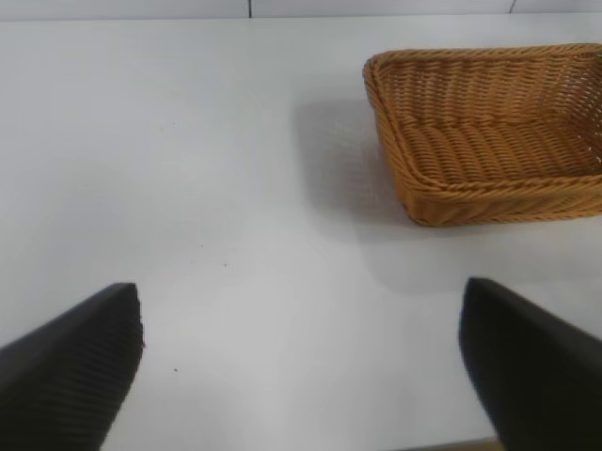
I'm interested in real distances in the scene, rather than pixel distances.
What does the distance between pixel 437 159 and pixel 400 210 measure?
7.3cm

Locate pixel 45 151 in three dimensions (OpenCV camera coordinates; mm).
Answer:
(-263, -61, 492)

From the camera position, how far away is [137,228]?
44.3 cm

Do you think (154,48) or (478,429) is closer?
(478,429)

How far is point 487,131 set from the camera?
1.762ft

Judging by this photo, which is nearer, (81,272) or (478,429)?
(478,429)

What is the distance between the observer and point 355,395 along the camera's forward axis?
1.195 ft

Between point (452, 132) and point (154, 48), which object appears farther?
point (154, 48)

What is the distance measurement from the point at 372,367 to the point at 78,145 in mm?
364

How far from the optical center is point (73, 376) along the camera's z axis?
84mm

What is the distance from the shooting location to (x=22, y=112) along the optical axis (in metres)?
0.525

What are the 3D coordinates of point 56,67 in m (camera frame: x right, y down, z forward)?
(-0.293, -0.171, 0.574)

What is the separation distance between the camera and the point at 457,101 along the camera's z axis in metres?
0.531

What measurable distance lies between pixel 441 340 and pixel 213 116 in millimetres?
334

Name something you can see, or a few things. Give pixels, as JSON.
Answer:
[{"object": "basket", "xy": [490, 178]}]

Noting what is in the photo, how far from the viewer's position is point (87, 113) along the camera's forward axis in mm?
531

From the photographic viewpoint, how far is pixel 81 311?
3.97 inches

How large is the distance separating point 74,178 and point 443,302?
14.31 inches
